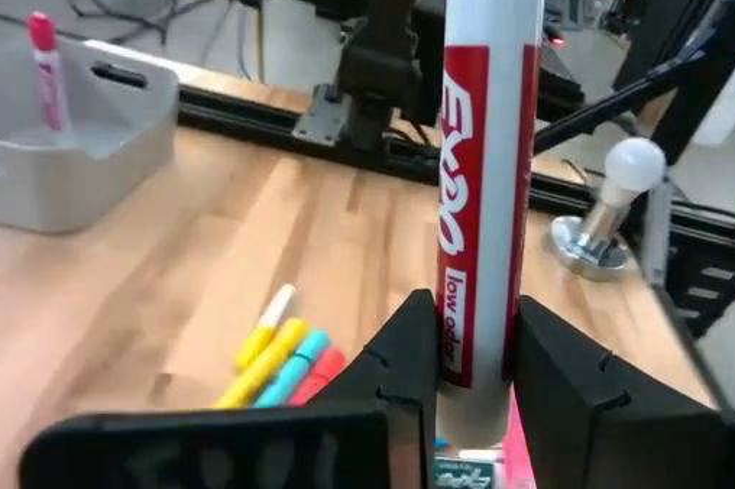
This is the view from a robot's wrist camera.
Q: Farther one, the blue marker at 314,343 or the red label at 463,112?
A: The blue marker
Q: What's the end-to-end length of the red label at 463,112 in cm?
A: Approximately 6.4 centimetres
